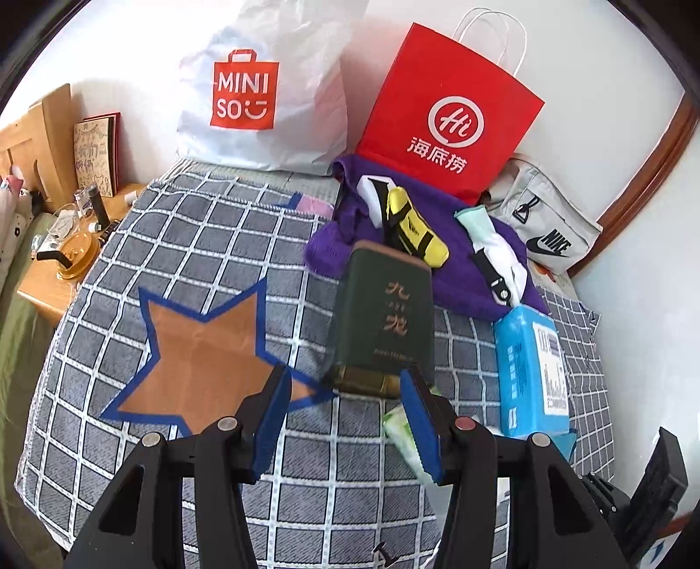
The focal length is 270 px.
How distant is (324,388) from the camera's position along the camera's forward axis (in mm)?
220

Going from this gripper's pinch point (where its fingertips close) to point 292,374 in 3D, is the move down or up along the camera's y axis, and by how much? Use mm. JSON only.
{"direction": "down", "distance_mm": 23}

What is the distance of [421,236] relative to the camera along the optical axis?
12.48 inches

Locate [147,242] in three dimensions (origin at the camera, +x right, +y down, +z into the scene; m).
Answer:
(-0.214, -0.066, 0.226)

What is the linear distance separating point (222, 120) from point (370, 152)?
22.5 centimetres

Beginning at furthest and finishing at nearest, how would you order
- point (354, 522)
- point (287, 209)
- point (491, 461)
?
point (287, 209), point (354, 522), point (491, 461)

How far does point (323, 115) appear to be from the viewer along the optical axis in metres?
0.265

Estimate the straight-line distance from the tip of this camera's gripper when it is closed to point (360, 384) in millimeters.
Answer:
84

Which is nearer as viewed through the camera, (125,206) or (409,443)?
(409,443)

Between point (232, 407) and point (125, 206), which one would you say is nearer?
point (232, 407)

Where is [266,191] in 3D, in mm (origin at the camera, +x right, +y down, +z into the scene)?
(-102, -145, 314)

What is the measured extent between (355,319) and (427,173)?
0.313m

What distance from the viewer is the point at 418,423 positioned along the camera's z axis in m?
0.088

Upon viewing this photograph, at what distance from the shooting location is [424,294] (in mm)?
226

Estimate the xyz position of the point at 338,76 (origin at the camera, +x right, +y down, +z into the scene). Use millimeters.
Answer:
(-9, -275, 239)

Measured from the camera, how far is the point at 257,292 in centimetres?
24.4

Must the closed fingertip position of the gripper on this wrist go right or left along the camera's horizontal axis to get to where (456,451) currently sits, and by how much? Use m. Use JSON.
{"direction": "right", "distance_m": 0.034}

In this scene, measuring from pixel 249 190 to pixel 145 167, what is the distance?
0.435m

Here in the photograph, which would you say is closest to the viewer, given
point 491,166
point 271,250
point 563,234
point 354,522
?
point 354,522

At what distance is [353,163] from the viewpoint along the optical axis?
35.5 centimetres

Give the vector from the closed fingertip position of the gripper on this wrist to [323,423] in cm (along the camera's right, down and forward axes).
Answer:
(-1.8, 6.2, 7.4)

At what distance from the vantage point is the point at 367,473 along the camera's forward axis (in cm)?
18.9

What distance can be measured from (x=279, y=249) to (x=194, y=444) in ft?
0.762

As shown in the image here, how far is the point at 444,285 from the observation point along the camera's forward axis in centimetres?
28.0

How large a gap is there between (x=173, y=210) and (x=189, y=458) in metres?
0.289

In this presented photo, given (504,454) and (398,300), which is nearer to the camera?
(504,454)

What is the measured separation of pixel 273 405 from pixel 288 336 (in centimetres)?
14.3
